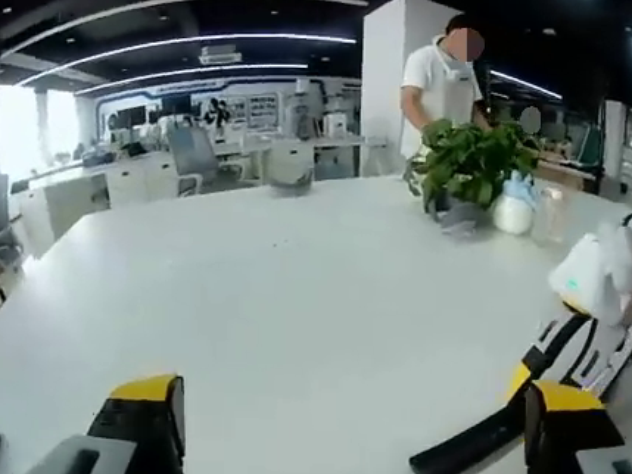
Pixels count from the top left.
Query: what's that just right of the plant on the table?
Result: It's a white rounded container with a light blue top.
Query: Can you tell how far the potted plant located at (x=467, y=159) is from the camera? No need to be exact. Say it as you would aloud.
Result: Twenty-seven inches.
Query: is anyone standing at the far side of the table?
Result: Yes, one person.
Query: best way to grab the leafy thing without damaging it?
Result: Grip the pot, not the leaves.
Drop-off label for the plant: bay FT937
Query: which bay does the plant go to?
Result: The plant goes to bay FT937.
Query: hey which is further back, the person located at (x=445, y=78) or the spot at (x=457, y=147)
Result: The person located at (x=445, y=78).
